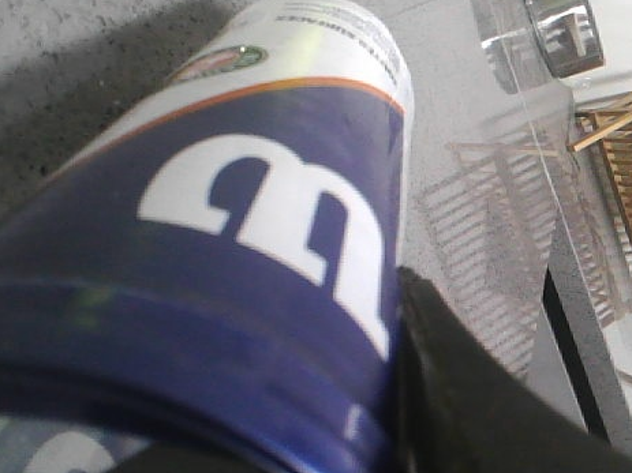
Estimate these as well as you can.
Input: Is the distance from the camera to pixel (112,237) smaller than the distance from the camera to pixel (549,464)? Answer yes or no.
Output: No
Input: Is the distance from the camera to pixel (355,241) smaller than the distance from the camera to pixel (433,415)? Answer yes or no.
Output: No
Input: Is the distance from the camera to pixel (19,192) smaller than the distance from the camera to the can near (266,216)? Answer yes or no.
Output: No
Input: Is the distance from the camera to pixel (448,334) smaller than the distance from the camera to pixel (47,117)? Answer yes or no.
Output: Yes
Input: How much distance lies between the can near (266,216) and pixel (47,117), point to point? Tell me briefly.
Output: A straight line from the can near (266,216) to pixel (47,117) would be 11.0 cm long.
